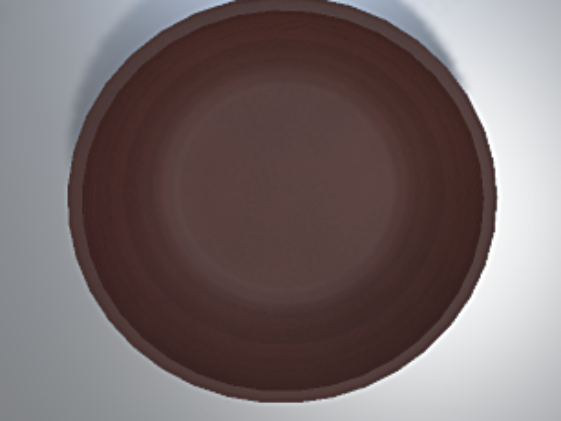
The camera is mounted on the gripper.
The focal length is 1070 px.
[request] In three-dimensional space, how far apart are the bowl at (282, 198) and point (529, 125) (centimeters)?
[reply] The distance is about 5.9 cm.
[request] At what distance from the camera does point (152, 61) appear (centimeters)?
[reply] Around 22.1 cm.
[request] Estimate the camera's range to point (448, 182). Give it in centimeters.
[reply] 23.6 cm.
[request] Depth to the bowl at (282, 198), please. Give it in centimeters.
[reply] Approximately 24.4 cm.
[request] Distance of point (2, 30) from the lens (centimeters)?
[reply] Somewhere near 23.6 cm.
